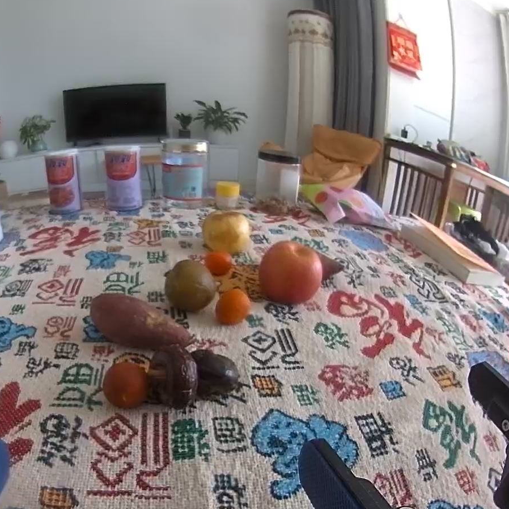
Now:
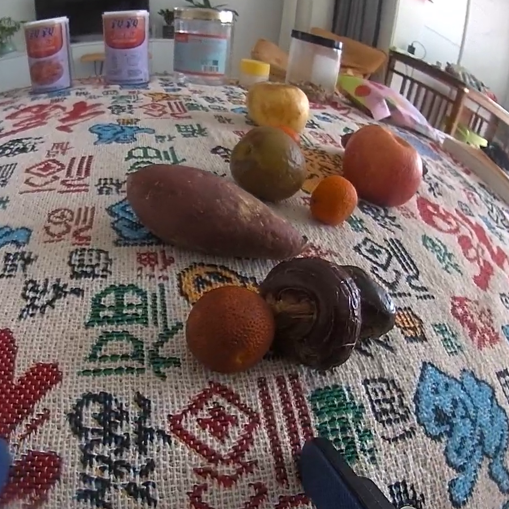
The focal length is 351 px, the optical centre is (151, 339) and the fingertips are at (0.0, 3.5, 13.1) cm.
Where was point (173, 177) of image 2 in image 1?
[112, 302]
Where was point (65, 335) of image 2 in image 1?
[46, 387]
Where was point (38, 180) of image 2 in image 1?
[45, 295]
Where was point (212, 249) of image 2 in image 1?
[136, 345]
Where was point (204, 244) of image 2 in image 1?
[130, 342]
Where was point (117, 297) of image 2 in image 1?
[77, 370]
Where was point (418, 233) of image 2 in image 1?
[314, 322]
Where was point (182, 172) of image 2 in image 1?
[118, 299]
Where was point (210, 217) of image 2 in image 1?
[129, 326]
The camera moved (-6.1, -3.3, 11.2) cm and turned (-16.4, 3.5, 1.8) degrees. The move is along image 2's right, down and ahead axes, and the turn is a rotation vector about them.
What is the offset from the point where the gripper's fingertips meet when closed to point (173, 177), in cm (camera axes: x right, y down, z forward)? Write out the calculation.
In image 1: (112, 302)
Lens distortion: significant, but it mostly cancels in the depth
Corrected for the turn = (112, 302) rotated by (16.4, -3.5, -1.8) degrees = (83, 195)
Disparity in x = 83 - 173 = -90 px
Pixels from centre = 83 - 151 = -68 px
Depth = (focal length * move right - pixels from centre * move ahead) / disparity = (351 * (-6.1) - (-68) * 11.2) / (-90) = (-2141.1 - (-761.6)) / (-90) = -1379.5 / (-90) = 15.3 cm
Right of the camera ~ 1.0 cm
Down from the camera ~ -7.7 cm
From the fingertips = (right, down, depth) - fingertips = (1.0, -7.7, 15.3) - (0.0, 3.5, 13.1) = (1.0, -11.2, 2.2) cm
Would the fingertips close on that exact spot? no
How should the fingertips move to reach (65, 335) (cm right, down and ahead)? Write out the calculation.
In image 1: (46, 387)
Lens distortion: too large to triangulate
Estimated depth ~ 14.1 cm
Right of the camera = (x - centre x) * depth / focal length = (65 - 151) * 14.1 / 351 = -3.5 cm
Down from the camera = (y - centre y) * depth / focal length = (335 - 339) * 14.1 / 351 = -0.2 cm
From the fingertips = (right, down, depth) - fingertips = (-3.5, -0.2, 14.1) - (0.0, 3.5, 13.1) = (-3.5, -3.7, 1.0) cm
Would the fingertips close on that exact spot? no
